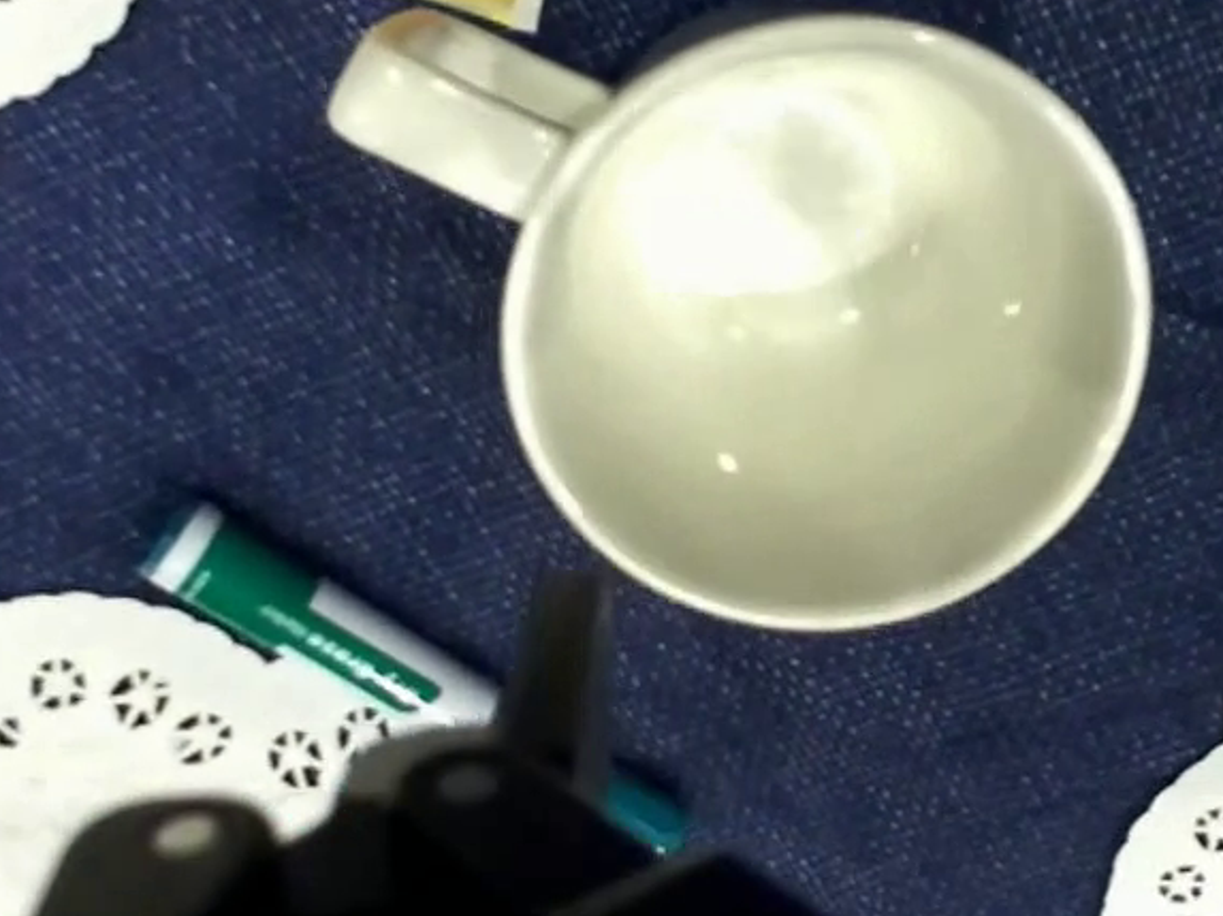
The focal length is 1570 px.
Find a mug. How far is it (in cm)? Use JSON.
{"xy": [827, 342], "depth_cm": 30.5}
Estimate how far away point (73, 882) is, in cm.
10.3
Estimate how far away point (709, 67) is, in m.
0.215
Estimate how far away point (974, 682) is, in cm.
36.3
